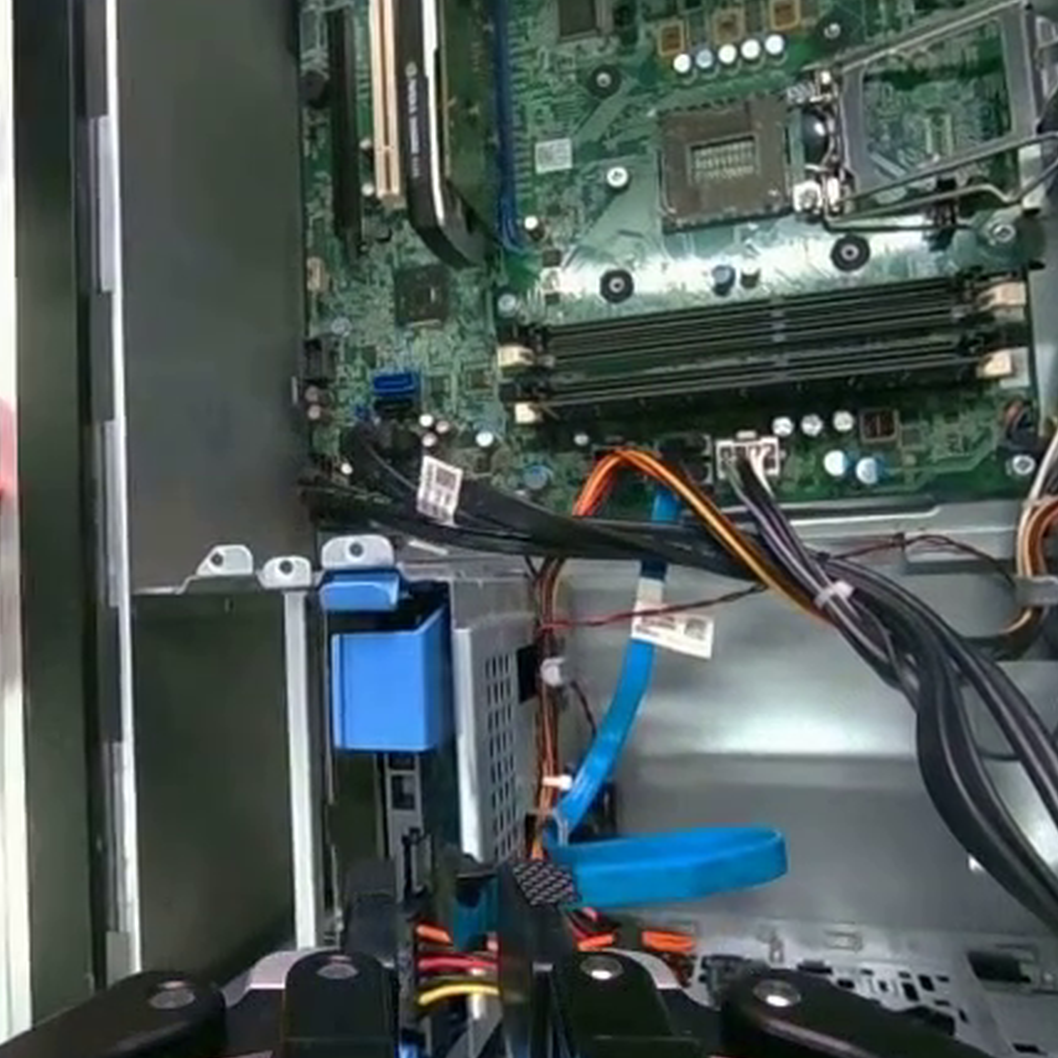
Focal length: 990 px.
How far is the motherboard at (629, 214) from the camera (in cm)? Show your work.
Actual span ~ 25.1 cm
Endpoints: (308, 214), (1034, 214)
Span in pixels = 1034 - 308 = 726 px
Depth = focal length * actual span / span in pixels = 990 * 25.1 / 726 = 34.2 cm
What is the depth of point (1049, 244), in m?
0.306
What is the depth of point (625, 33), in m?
0.348
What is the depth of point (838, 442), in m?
0.314
